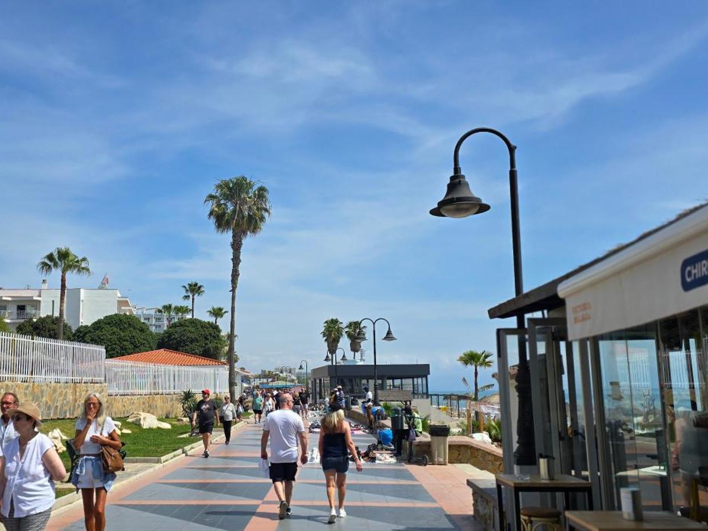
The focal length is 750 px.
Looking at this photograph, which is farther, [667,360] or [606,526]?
[667,360]

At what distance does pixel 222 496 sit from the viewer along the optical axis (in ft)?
37.6

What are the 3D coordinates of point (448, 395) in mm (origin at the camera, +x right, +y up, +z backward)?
(4335, -6063, -35743)

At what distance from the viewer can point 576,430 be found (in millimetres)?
7833

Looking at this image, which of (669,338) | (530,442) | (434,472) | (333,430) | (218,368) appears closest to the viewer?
(669,338)

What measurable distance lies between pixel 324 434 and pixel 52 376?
52.0 ft

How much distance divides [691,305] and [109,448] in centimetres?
559

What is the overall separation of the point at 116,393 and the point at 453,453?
54.7 ft

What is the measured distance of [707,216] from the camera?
3602 millimetres

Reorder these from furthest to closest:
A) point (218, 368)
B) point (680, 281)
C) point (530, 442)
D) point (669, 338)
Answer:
point (218, 368)
point (530, 442)
point (669, 338)
point (680, 281)

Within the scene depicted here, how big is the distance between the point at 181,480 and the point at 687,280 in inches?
444

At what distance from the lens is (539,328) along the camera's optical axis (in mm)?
8045

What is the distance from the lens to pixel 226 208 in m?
47.8

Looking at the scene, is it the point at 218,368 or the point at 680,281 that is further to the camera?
the point at 218,368

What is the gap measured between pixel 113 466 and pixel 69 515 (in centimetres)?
270

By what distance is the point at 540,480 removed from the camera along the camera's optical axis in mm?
7088

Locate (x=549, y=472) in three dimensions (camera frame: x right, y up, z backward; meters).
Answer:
(1.80, -1.92, -7.22)

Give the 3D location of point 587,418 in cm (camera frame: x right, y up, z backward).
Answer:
(221, -147, -748)

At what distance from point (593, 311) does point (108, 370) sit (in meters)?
26.3

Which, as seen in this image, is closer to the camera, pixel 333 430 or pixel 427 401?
pixel 333 430

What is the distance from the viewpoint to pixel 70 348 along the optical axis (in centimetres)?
2457

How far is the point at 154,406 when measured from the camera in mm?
33418

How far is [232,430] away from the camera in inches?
1231
